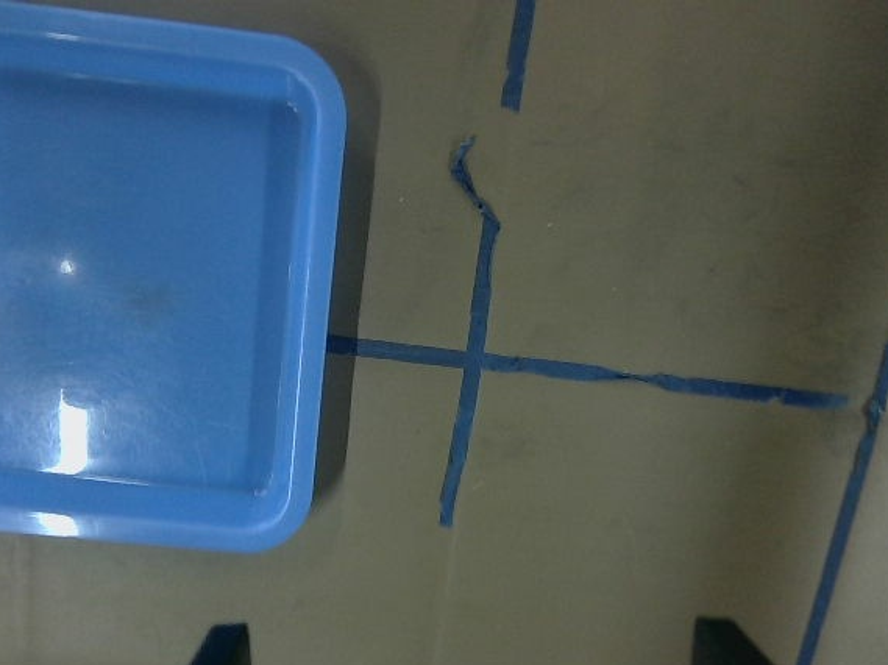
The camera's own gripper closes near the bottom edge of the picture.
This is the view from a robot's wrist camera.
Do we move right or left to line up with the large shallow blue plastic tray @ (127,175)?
Going by the photo, left.

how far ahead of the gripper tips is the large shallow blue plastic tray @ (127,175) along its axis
The large shallow blue plastic tray @ (127,175) is 23.5 cm ahead.

